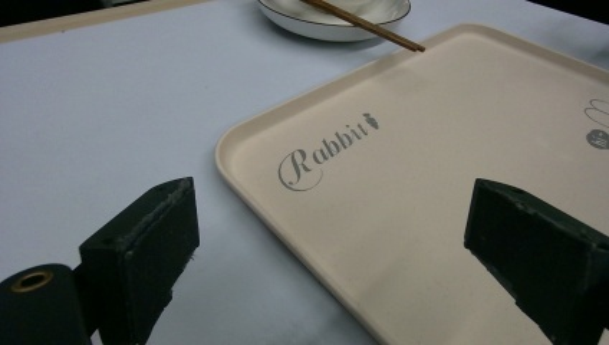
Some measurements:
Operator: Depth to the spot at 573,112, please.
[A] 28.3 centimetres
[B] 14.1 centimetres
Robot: A
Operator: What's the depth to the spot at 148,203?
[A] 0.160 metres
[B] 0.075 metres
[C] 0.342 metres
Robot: B
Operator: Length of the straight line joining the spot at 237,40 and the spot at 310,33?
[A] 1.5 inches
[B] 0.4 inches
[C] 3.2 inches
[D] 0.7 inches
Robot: C
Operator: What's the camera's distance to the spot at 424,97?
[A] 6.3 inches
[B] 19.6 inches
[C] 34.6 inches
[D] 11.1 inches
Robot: D
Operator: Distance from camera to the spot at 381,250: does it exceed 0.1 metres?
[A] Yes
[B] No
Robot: A
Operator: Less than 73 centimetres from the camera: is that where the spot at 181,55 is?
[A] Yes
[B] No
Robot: A
